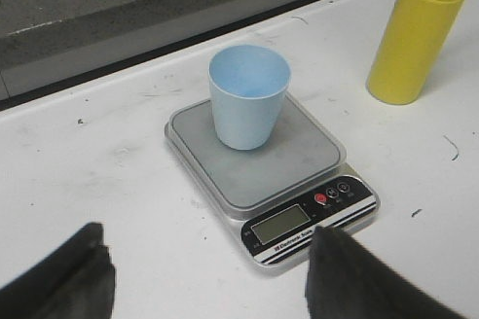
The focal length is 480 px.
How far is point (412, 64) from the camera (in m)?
0.534
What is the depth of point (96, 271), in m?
0.104
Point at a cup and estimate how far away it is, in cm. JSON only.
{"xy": [248, 75], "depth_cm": 46.1}
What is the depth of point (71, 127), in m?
0.536
